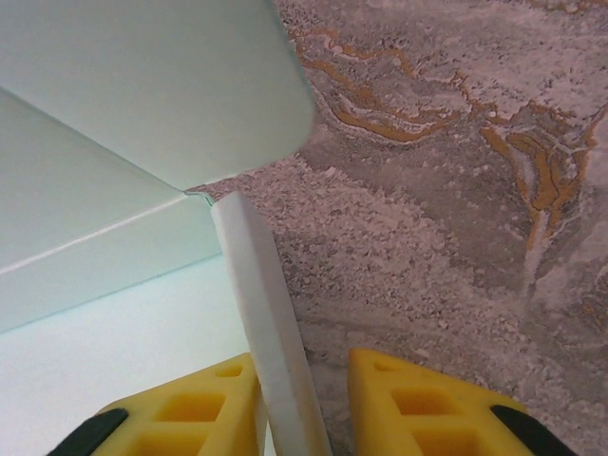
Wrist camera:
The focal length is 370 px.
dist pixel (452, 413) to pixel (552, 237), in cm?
5.5 cm
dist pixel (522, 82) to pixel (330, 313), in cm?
8.4 cm
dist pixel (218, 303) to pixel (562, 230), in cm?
10.0 cm
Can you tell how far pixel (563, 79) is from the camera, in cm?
9.9 cm
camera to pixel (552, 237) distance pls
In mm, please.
94 mm
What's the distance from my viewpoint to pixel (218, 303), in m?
0.120 m
